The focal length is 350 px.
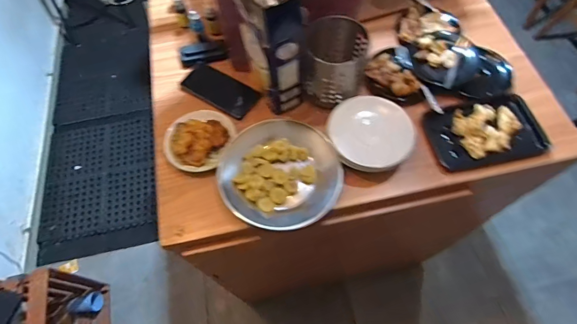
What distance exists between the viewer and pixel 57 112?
200.2cm

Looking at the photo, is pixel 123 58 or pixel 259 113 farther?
pixel 123 58

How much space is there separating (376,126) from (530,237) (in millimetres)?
1460

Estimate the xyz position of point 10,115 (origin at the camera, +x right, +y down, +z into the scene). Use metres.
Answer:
(-1.364, -0.229, 1.710)

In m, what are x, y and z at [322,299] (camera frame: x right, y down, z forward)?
(0.140, 0.565, 1.428)

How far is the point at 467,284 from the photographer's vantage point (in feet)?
4.902

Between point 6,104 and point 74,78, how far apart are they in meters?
0.701

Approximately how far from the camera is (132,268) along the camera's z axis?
1585mm

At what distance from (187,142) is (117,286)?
124.7 centimetres

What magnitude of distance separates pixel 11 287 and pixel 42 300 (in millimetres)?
123

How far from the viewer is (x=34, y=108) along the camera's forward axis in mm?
1882

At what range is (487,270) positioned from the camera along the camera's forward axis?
1505 mm

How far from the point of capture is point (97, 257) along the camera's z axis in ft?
5.394

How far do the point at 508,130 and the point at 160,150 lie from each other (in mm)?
662

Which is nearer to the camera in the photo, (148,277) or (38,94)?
(148,277)

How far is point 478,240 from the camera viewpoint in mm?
1532

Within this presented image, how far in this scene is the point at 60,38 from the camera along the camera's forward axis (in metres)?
2.246

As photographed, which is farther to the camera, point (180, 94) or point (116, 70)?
point (116, 70)

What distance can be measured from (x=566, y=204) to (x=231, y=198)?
1701 millimetres

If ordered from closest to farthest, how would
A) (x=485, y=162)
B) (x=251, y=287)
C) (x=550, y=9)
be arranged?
(x=485, y=162) → (x=251, y=287) → (x=550, y=9)

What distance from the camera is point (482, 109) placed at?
0.681 meters

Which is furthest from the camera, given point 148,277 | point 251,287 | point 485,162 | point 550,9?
point 550,9

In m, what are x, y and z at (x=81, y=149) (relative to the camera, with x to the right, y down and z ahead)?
(-1.114, -0.067, 1.876)
